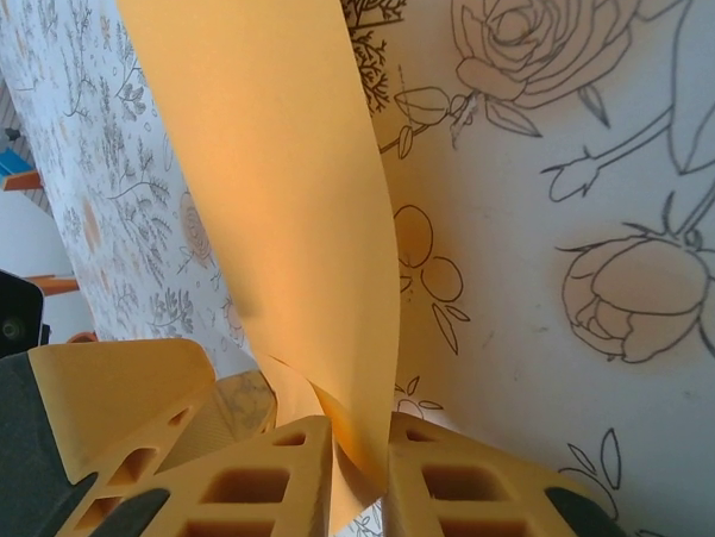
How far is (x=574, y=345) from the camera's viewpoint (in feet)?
0.226

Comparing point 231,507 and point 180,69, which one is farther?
point 180,69

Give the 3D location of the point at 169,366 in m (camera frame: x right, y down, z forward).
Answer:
(-0.049, 0.025, 0.120)

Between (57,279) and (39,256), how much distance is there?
0.117 feet

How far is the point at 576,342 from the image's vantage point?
6.9cm

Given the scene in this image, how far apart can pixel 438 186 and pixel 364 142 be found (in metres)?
0.015

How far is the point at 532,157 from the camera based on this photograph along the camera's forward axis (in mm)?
66

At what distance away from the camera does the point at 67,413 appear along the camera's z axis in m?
0.102

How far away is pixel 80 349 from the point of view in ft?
0.367

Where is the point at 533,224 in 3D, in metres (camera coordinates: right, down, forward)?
(0.026, -0.006, 0.068)

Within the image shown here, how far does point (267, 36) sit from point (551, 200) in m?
0.063

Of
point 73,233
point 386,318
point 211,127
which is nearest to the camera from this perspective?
point 386,318

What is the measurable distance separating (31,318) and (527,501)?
19.9 cm

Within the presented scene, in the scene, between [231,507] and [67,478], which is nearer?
[231,507]

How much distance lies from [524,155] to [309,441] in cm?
5.7

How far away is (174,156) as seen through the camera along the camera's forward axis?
175 millimetres

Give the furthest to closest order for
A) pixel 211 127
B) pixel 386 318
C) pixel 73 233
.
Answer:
pixel 73 233 > pixel 211 127 > pixel 386 318

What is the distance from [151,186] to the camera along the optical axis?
0.208 m

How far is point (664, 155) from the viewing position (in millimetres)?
53

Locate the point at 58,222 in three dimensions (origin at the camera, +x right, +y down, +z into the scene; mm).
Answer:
(-329, -51, 509)

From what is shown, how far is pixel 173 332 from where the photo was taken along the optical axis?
0.829 feet

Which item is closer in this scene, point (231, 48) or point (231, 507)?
point (231, 507)
